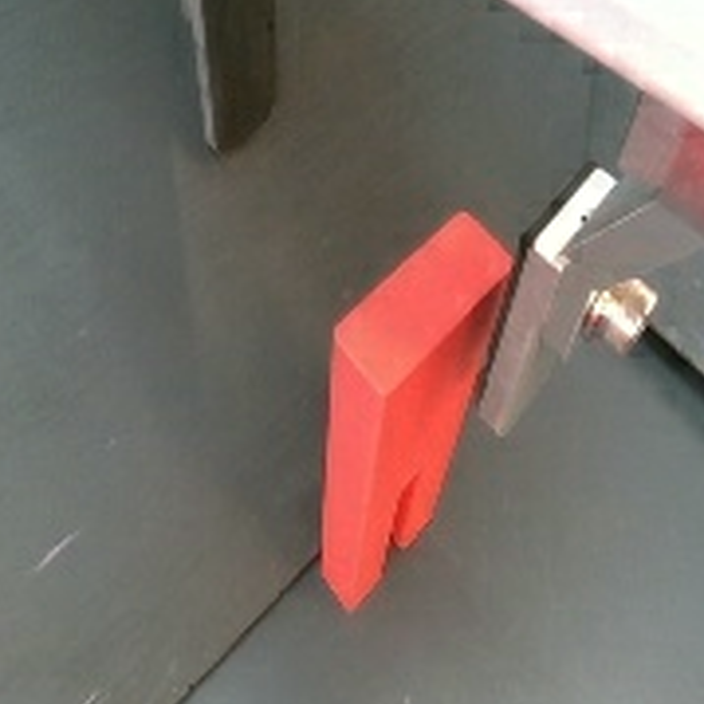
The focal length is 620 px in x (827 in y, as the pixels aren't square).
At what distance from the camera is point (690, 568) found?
8.42 inches

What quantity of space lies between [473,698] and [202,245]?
13.1 cm

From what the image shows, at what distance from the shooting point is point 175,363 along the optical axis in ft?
0.555

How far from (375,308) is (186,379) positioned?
70 mm

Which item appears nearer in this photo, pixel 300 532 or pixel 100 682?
pixel 100 682

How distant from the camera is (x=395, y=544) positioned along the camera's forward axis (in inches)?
8.26

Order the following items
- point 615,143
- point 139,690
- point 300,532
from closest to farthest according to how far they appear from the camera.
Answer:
1. point 139,690
2. point 300,532
3. point 615,143

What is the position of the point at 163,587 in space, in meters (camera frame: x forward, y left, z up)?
(0.171, 0.054, -0.050)

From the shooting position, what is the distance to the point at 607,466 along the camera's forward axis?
0.229 m

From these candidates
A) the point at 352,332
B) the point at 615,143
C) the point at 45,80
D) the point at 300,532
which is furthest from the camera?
the point at 615,143

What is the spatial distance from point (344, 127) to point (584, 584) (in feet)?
0.452

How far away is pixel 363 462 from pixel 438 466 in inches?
1.99

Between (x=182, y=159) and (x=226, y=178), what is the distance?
1.3cm

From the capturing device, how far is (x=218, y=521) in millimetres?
179

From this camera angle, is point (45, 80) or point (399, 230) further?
point (399, 230)

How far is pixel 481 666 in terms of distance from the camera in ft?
0.639

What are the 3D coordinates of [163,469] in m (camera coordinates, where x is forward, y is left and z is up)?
(0.169, 0.053, -0.025)

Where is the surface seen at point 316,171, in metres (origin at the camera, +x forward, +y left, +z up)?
(0.190, 0.011, 0.042)

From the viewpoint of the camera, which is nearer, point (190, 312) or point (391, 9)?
point (190, 312)

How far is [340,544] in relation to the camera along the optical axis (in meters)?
0.174

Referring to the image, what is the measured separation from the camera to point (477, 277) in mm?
130

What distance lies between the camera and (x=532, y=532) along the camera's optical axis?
0.707ft

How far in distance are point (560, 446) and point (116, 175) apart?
168 millimetres
